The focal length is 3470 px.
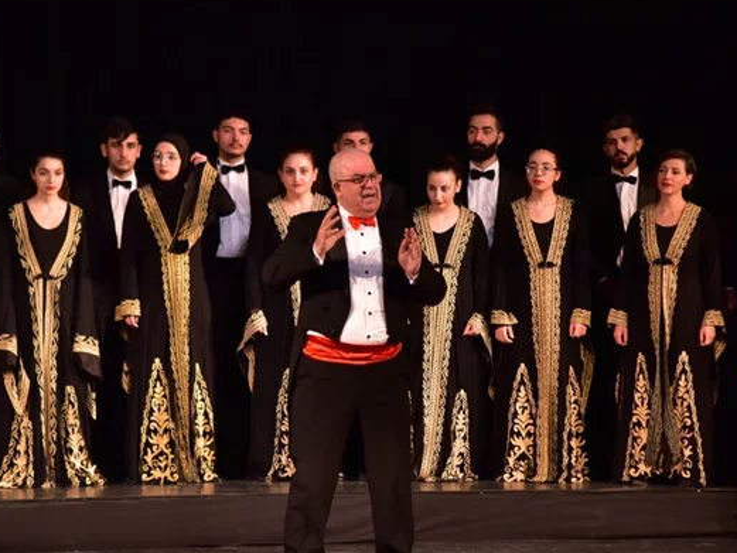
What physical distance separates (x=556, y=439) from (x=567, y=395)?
0.59ft

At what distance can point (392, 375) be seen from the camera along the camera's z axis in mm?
9919

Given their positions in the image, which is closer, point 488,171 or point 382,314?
point 382,314

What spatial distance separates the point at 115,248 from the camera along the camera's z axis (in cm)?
1415

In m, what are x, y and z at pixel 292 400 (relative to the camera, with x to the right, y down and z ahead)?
(-0.22, 0.36, 10.01)

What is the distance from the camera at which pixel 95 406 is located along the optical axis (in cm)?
1392

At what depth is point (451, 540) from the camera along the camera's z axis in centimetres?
1258

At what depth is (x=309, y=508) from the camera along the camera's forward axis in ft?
32.1

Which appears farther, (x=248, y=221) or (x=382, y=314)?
(x=248, y=221)

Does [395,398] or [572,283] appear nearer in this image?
[395,398]

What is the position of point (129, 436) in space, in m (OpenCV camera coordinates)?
(-0.93, 0.62, 13.53)

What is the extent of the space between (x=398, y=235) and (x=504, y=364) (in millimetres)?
3873

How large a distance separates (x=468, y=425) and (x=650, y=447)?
80cm

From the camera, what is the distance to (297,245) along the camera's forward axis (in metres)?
9.89

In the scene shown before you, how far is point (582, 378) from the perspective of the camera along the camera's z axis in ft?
45.5

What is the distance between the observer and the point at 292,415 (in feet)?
32.6

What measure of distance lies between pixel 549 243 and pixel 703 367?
2.98ft

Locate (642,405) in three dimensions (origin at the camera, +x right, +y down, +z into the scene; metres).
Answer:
(1.05, 0.49, 13.32)

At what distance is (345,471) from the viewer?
45.9 ft

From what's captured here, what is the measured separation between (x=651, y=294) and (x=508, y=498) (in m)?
1.13

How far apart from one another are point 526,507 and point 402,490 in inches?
112
